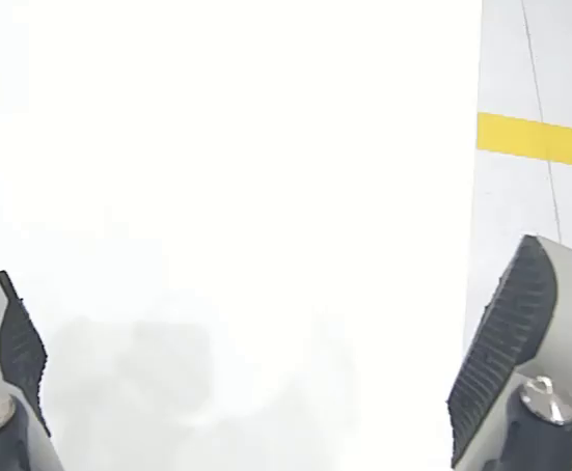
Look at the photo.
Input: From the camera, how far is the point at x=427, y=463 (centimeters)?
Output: approx. 21.8 cm
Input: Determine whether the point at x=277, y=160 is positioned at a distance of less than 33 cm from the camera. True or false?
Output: true
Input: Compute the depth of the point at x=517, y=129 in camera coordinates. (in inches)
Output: approx. 40.5 in
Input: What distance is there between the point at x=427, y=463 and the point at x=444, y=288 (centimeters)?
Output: approx. 7.8 cm
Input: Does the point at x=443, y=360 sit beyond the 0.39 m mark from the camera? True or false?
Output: false
